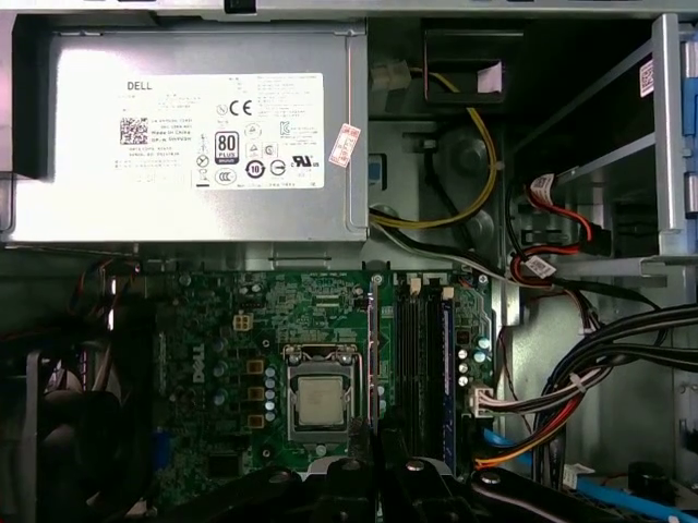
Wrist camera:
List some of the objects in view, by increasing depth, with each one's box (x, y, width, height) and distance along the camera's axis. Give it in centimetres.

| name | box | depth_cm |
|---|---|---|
| silver CPU processor | [4, 22, 364, 222] | 15.6 |
| black cooling fan | [37, 388, 84, 134] | 18.2 |
| black cable bundle | [517, 304, 181, 183] | 23.9 |
| yellow cable | [371, 72, 126, 157] | 25.5 |
| blue cable | [484, 429, 214, 94] | 25.7 |
| green motherboard | [153, 271, 340, 238] | 28.7 |
| silver CPU processor | [282, 344, 82, 101] | 28.9 |

